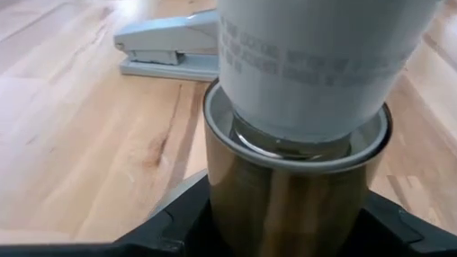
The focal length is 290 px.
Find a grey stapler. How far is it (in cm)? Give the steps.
Position in the image: (159, 41)
Endpoints: (165, 18), (166, 77)
Size in the image = sqrt((166 - 165)**2 + (77 - 18)**2) = 59 px
Actual size ~ 4.3 cm
Distance = focal length * actual size / size in the image = 290 * 4.3 / 59 = 21.1 cm
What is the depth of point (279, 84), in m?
0.049
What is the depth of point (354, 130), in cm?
6.0
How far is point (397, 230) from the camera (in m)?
0.064
